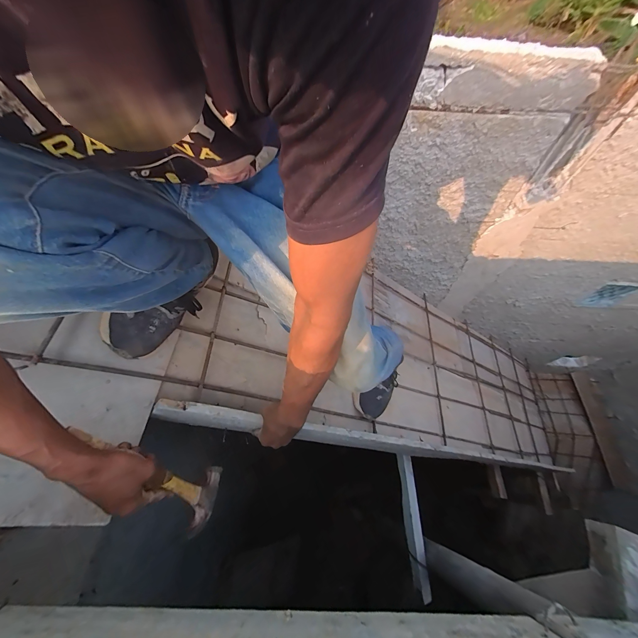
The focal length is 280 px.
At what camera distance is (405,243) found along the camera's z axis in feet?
3.514

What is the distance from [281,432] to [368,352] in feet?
0.769

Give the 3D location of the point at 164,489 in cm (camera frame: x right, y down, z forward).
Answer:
(-24.7, 27.3, 44.2)

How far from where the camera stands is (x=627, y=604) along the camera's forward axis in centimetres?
38.3

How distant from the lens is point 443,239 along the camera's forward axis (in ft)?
3.449

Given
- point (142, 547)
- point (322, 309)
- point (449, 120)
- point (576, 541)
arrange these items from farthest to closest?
point (576, 541) → point (142, 547) → point (449, 120) → point (322, 309)

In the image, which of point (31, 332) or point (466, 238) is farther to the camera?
point (466, 238)

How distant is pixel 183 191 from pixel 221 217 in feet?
0.171

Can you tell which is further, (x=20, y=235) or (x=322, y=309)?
(x=322, y=309)

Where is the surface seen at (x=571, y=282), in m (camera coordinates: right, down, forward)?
(1.124, -0.161, 1.227)

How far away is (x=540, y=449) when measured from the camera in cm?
154.5

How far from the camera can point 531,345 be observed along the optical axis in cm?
173.2

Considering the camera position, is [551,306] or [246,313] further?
[551,306]

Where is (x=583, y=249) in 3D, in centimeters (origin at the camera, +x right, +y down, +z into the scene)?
(100.1, -26.2, 104.0)

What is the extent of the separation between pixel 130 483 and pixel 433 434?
3.185 feet

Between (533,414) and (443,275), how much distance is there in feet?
3.903

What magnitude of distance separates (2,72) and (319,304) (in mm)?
264

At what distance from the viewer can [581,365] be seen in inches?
79.23

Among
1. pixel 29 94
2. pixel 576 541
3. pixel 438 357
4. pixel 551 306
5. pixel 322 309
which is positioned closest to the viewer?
pixel 29 94

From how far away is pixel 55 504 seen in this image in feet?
1.276

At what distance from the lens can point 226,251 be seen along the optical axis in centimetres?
37.8

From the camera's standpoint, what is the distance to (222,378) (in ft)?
2.022

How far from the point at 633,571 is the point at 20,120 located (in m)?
0.852
